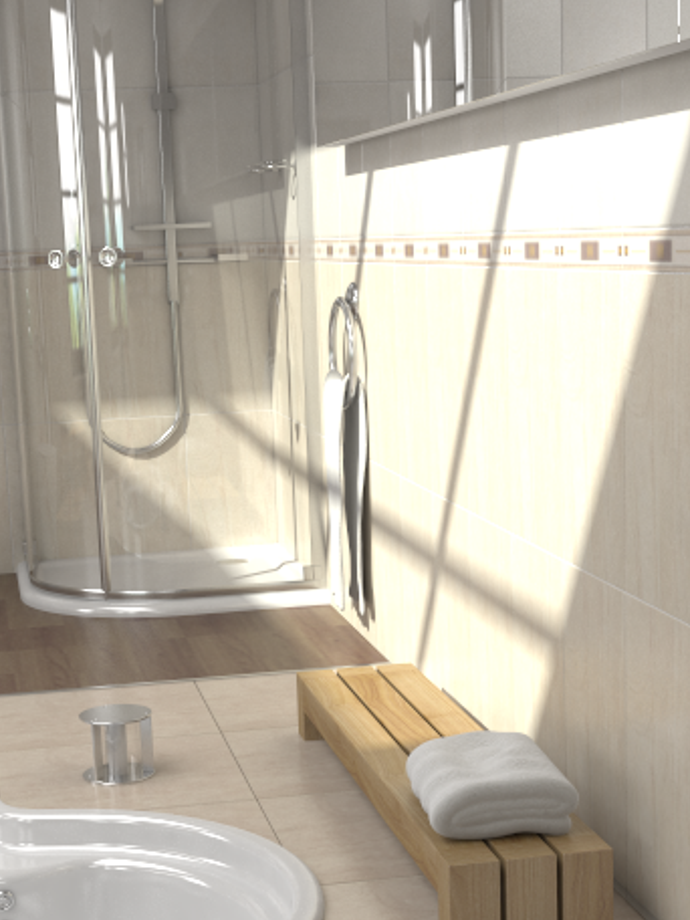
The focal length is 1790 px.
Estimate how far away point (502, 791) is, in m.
2.893
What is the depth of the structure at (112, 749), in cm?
369.8
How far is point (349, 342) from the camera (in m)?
4.670
